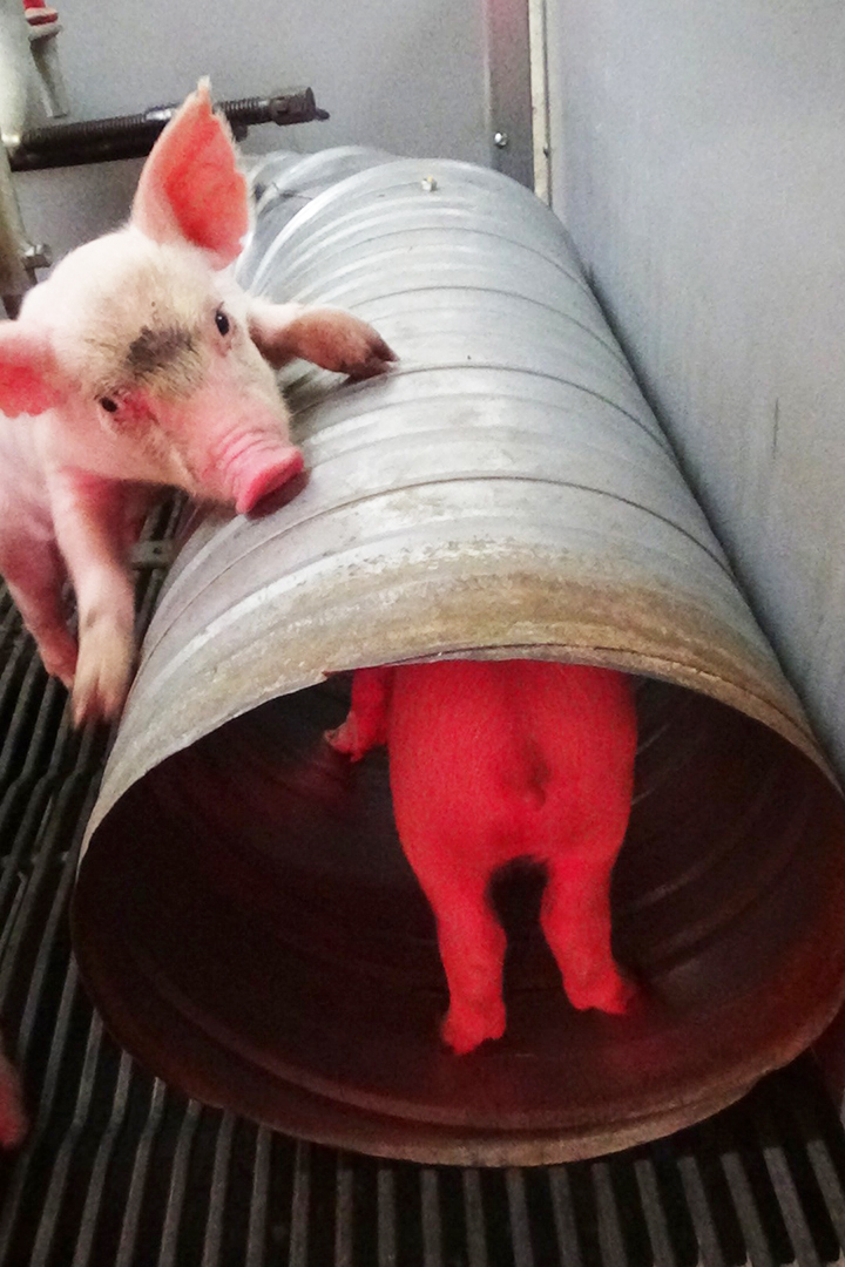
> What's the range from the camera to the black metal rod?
1.30 m
